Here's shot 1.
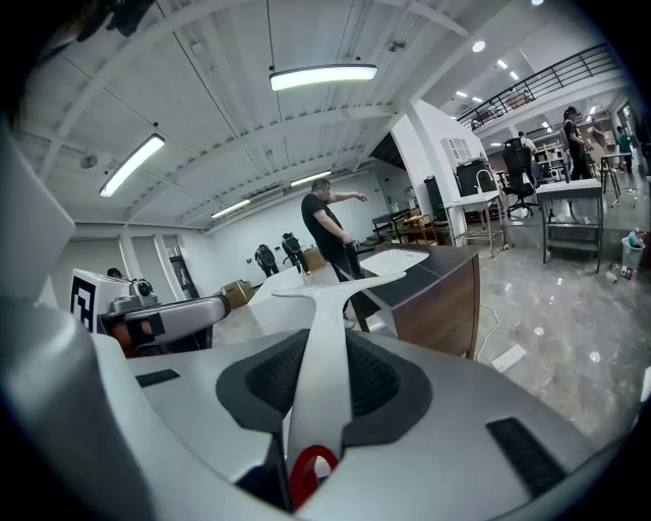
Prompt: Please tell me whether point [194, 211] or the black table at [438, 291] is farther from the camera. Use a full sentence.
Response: In this photo, of point [194, 211] and the black table at [438, 291], the more distant one is point [194, 211].

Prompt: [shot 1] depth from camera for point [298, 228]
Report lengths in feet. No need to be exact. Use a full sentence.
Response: The distance between the lens and point [298, 228] is 18ft.

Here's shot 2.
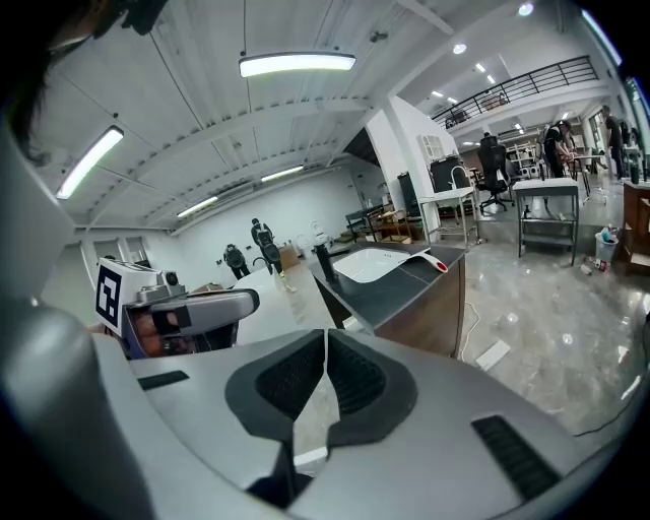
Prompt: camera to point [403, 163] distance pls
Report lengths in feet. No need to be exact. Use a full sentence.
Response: From the lens, point [403, 163] is about 10ft away.

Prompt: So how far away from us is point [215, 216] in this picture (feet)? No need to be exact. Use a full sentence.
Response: From the viewpoint of this photo, point [215, 216] is 15ft away.

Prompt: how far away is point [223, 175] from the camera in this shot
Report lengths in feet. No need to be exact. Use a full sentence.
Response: Looking through the camera, point [223, 175] is about 10ft away.

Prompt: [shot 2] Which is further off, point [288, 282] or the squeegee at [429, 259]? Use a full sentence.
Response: Comparing point [288, 282] with the squeegee at [429, 259], the object at greater depth is point [288, 282].

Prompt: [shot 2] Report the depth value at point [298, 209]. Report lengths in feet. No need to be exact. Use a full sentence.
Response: Point [298, 209] lies at roughly 17ft from the camera.

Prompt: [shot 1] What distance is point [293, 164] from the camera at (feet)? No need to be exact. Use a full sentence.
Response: Point [293, 164] lies at roughly 12ft from the camera.

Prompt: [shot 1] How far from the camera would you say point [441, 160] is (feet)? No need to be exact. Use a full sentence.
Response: Along the camera's viewing axis, point [441, 160] is 6ft out.

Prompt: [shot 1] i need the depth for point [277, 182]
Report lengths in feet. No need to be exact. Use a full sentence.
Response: The camera sees point [277, 182] at a depth of 14ft.

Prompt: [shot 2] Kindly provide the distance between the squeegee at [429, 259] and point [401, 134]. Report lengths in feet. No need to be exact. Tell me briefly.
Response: Straight-line distance, the squeegee at [429, 259] to point [401, 134]: 9ft.

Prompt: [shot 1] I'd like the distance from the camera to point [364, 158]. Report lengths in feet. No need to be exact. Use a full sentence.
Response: The distance between the lens and point [364, 158] is 14ft.

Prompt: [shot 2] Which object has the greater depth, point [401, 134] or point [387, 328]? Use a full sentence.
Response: Checking point [401, 134] against point [387, 328], the farther from the camera turns out to be point [401, 134].

